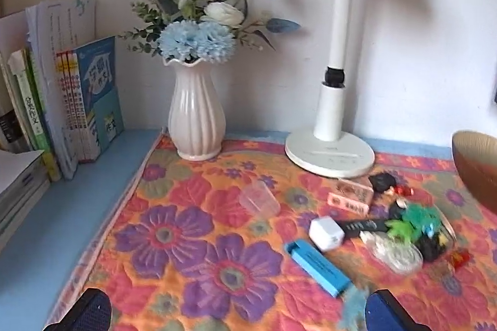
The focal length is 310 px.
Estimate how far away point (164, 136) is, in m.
0.526
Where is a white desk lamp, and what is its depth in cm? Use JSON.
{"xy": [331, 155], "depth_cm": 47.1}
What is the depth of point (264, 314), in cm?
26.0
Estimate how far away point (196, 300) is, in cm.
27.0
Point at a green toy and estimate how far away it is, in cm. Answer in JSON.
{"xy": [413, 222], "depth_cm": 30.7}
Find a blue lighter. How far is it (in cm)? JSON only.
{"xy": [316, 267], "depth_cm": 29.2}
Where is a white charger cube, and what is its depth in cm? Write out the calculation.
Location: (326, 234)
Endpoints: (313, 219), (337, 247)
Span in pixels = sqrt((337 - 313)^2 + (247 - 219)^2) = 37 px
Actual span: about 4.0 cm
Distance from the camera = focal length * actual span / span in pixels = 310 * 4.0 / 37 = 33.5 cm
